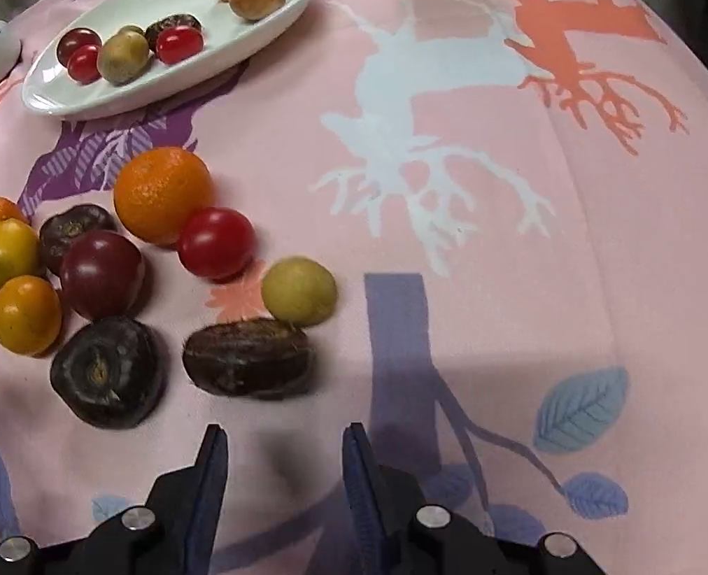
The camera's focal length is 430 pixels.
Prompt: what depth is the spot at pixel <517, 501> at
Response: Approximately 5.1 inches.

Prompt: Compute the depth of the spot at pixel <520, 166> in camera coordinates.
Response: Approximately 7.4 inches.

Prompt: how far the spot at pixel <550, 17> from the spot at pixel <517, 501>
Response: Approximately 11.9 inches.

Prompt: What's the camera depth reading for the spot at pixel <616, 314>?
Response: Approximately 6.0 inches.

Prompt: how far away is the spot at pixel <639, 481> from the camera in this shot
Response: Approximately 4.8 inches.

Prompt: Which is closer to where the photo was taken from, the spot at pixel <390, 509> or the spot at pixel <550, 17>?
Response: The spot at pixel <390, 509>.

